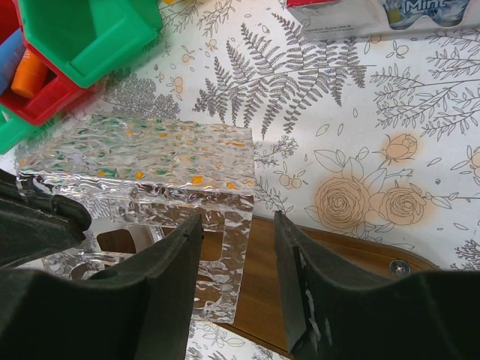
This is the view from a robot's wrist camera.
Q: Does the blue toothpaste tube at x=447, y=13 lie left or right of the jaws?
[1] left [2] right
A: 2
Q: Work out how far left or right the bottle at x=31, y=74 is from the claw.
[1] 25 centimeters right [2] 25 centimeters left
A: 2
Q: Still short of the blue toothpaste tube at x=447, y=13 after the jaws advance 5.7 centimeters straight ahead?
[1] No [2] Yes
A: 2
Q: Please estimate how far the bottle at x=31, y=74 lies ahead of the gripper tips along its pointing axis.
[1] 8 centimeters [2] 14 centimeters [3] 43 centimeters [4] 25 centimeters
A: 4
